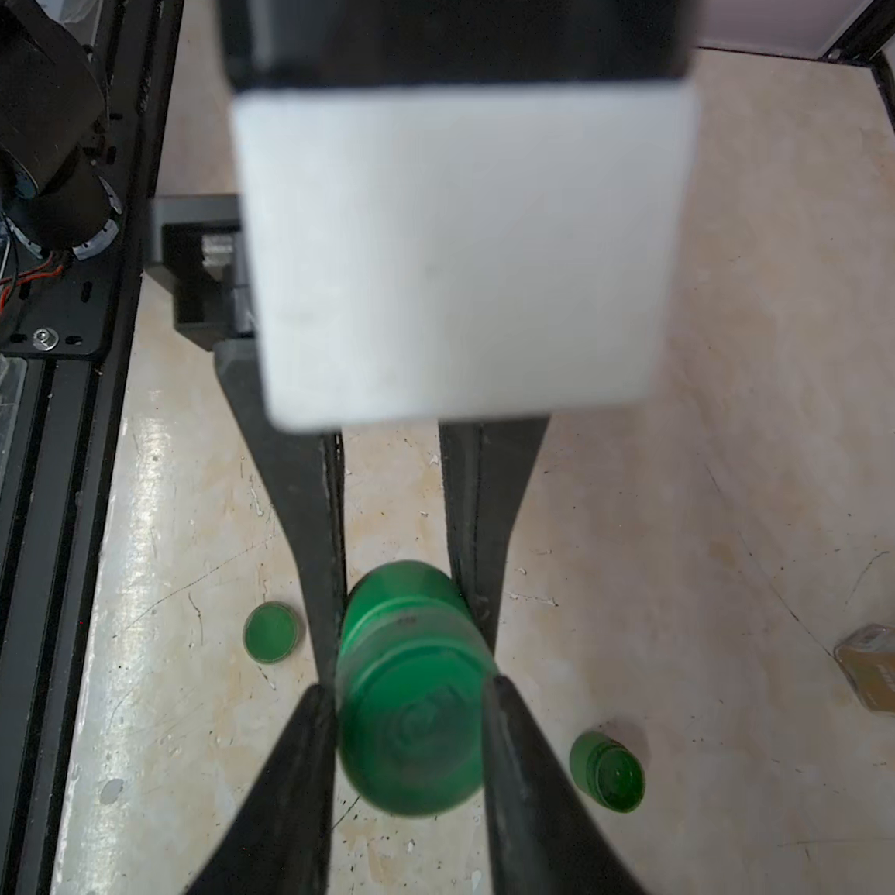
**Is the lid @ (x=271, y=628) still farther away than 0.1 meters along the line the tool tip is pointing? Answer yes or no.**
Yes.

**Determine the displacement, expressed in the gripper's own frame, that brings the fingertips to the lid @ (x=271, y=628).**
Left by 0.085 meters / down by 0.167 meters / forward by 0.170 meters.

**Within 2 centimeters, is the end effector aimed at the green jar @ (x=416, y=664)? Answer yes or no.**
Yes.

